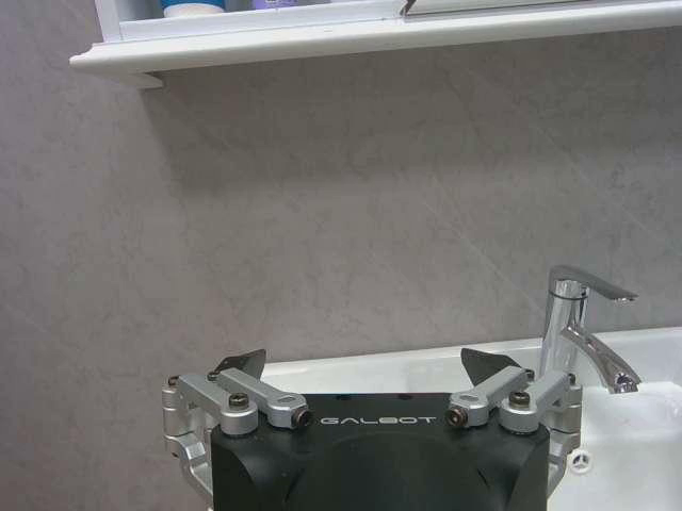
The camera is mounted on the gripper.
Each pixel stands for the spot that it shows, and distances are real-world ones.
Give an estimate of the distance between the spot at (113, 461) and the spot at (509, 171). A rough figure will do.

698 mm

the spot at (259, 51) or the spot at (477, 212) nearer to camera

The spot at (259, 51)

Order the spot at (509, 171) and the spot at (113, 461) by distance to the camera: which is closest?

The spot at (509, 171)

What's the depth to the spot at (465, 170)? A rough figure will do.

519 mm

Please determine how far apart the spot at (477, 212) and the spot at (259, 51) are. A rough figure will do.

320 mm

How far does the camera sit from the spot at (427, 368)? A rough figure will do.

563 mm

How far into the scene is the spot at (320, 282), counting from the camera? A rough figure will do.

554 mm

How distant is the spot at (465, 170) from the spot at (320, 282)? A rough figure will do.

232 mm

